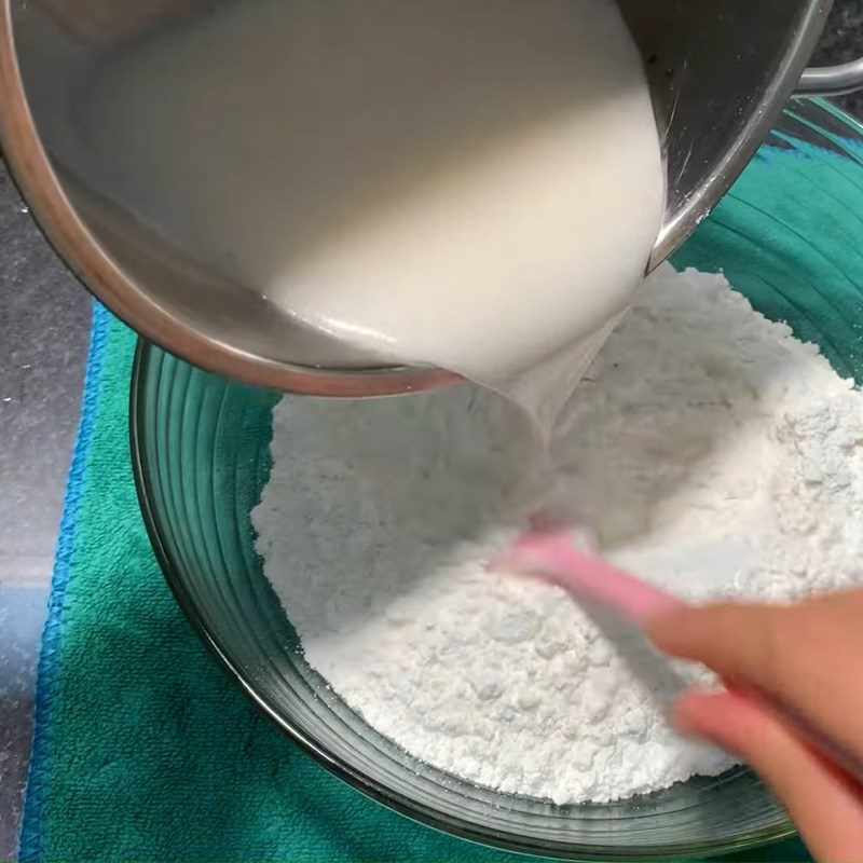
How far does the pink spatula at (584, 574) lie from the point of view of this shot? 524 millimeters
